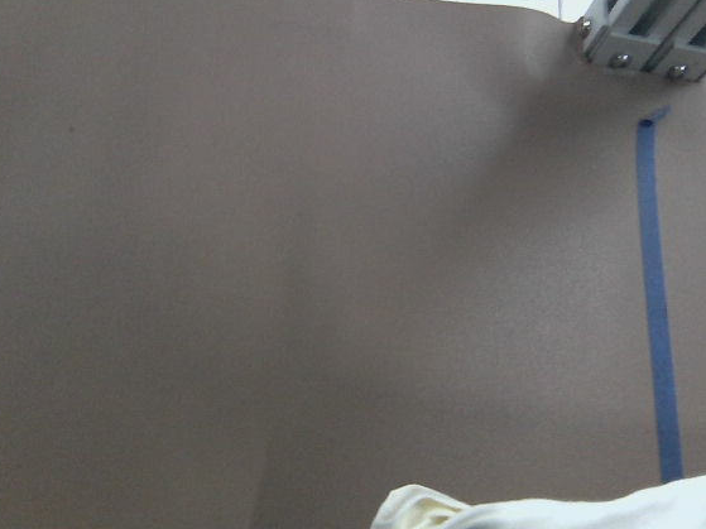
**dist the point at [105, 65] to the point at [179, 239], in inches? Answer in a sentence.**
It's about 4.0 inches.

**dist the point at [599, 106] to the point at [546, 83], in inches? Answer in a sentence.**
It's about 1.2 inches.

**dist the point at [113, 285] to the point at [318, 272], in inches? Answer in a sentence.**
It's about 3.4 inches.

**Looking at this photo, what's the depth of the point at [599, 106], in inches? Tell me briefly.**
Looks like 12.1 inches.

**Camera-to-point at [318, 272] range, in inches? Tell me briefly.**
Estimated at 10.1 inches.

